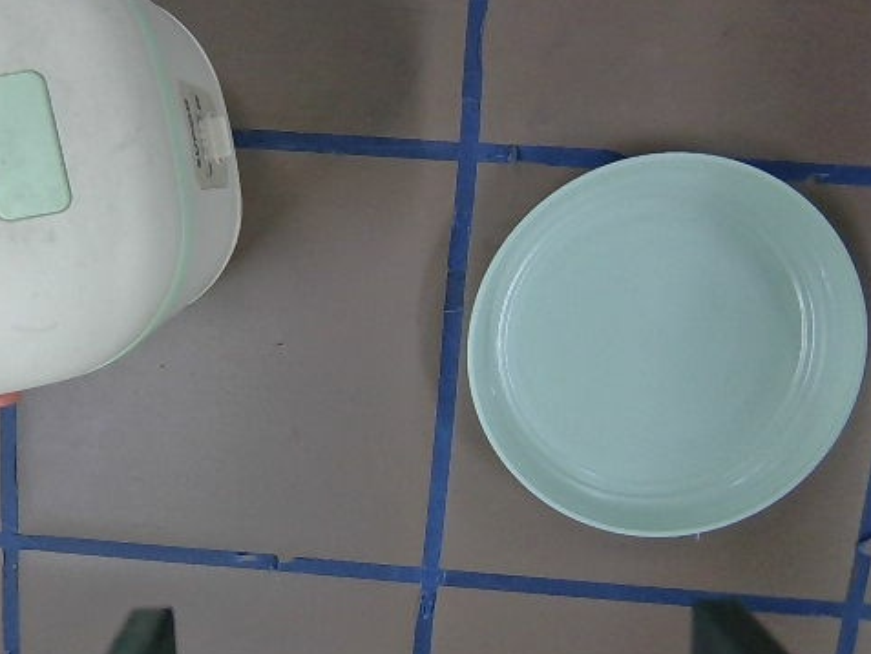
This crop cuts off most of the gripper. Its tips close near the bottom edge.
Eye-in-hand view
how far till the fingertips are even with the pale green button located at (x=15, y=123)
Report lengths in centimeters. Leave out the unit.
12.0
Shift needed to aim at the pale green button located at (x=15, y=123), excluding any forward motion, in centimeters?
left 12.4, then up 10.9
